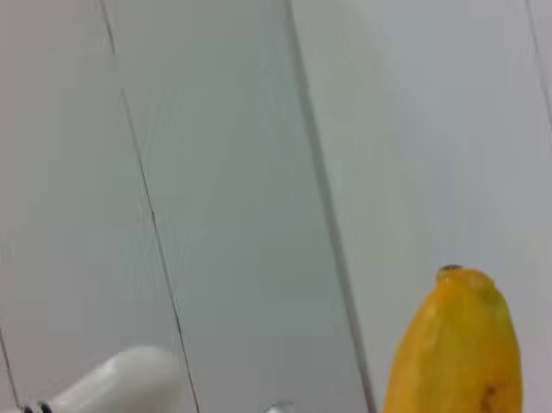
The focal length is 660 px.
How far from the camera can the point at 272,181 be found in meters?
1.422

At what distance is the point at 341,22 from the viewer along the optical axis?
108.8cm

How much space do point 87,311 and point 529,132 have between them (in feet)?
3.499

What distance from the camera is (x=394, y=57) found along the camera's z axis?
91.7cm

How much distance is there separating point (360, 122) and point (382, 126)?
0.316 ft

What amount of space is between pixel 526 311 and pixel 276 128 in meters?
0.789

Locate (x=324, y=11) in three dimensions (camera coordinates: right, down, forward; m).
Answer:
(0.084, -0.340, 1.165)

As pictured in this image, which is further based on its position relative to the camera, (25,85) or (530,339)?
(25,85)

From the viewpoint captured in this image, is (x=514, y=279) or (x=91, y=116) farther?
(x=91, y=116)

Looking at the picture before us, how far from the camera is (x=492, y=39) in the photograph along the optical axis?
67.9 cm

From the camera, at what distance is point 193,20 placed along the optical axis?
1395mm

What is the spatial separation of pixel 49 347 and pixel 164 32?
721 mm

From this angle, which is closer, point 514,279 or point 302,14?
point 514,279

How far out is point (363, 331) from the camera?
138.8cm

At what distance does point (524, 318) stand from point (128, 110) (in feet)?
3.110

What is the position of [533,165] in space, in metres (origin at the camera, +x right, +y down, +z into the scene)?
(0.251, -0.039, 0.656)

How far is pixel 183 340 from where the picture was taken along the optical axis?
1443mm

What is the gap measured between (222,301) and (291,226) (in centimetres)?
22.3

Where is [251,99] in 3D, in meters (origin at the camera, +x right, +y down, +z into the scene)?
(-0.051, -0.228, 1.408)

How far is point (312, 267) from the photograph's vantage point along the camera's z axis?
1.434 metres

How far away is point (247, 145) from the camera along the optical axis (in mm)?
1416
